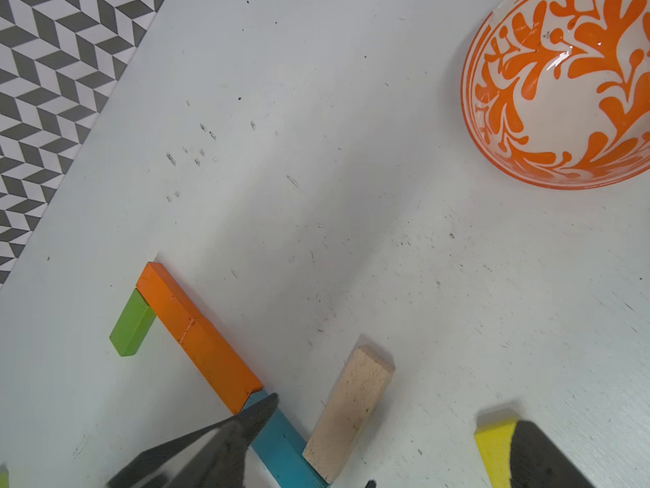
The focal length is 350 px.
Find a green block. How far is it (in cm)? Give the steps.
Pixel: (132, 323)
Opposite edges: (118, 352), (146, 301)
Apparent size = sqrt((146 - 118)^2 + (352 - 301)^2) = 58 px
Physical size: about 5.8 cm
Distance from the camera = focal length * physical size / apparent size = 350 * 5.8 / 58 = 35.0 cm
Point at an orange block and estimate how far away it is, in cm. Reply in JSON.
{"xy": [196, 335], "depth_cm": 31.4}
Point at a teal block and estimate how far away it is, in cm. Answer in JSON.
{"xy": [283, 447], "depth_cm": 26.4}
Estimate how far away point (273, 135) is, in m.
0.322
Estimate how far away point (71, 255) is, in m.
0.431
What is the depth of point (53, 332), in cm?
42.3
